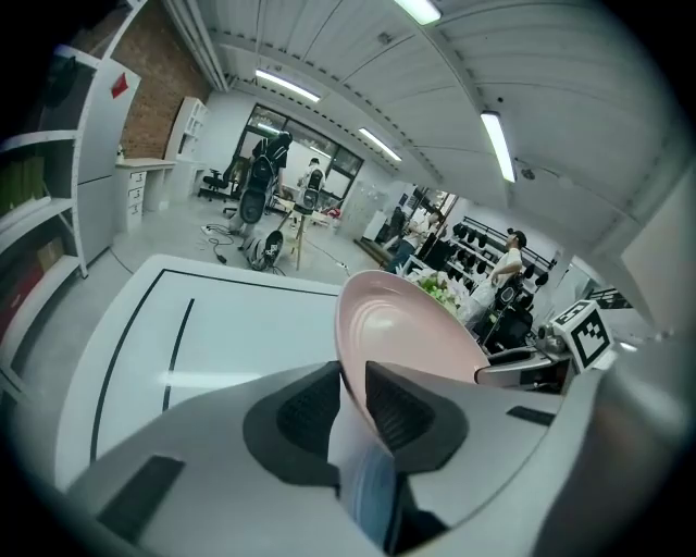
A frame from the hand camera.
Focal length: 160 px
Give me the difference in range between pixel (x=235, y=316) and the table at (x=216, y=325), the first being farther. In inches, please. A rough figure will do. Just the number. 1
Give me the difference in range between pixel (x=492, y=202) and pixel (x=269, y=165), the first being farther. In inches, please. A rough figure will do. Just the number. 49
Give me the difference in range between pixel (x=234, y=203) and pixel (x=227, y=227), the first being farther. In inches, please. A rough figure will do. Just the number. 42
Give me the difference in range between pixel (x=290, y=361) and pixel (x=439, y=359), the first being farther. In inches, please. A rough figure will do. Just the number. 2
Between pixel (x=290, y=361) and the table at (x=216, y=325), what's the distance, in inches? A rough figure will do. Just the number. 5
